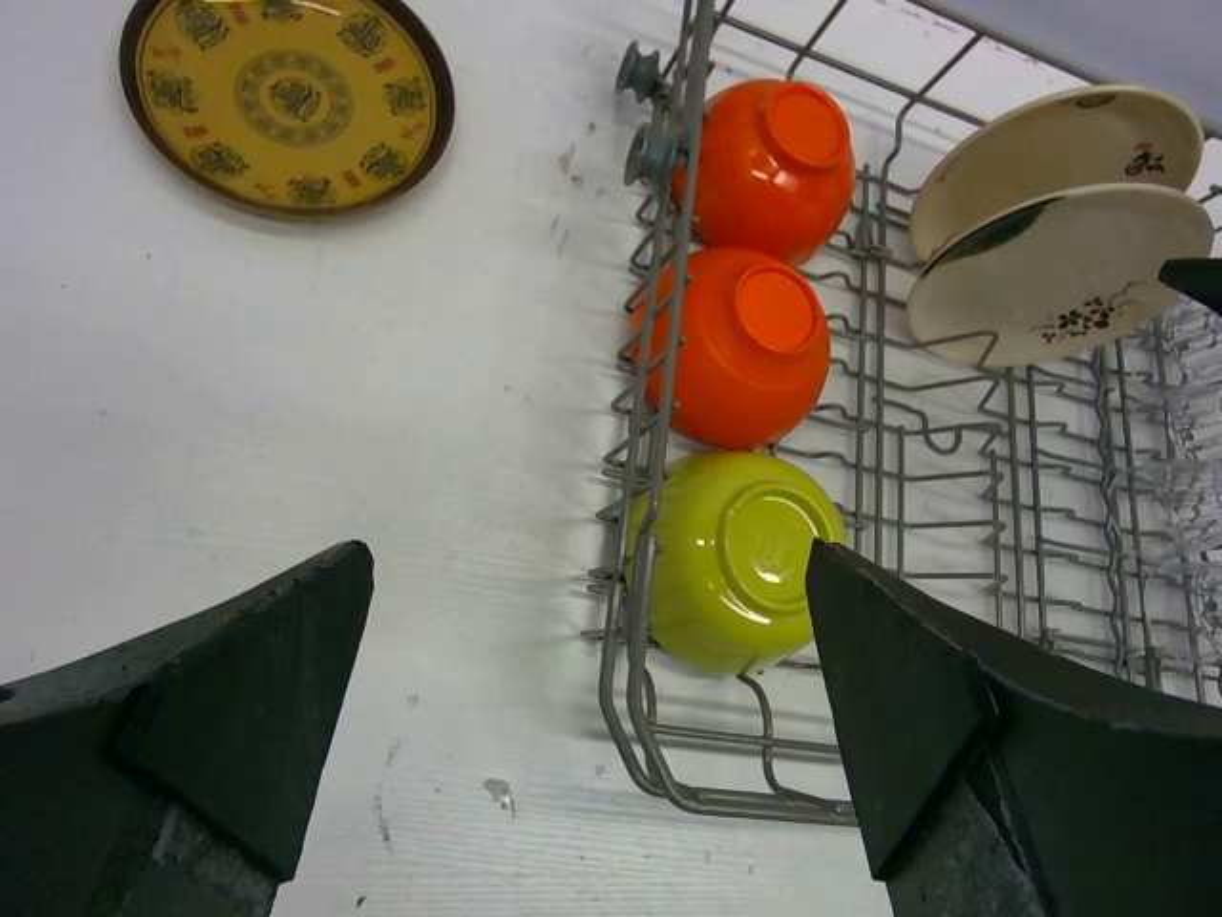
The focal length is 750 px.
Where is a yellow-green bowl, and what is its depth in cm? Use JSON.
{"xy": [739, 524], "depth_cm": 33.3}
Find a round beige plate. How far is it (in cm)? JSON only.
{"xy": [1100, 134], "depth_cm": 40.4}
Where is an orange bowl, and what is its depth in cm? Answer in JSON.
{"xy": [757, 339], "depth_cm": 35.3}
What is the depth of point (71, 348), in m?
0.32
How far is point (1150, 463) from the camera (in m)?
0.51
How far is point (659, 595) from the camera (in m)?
0.34
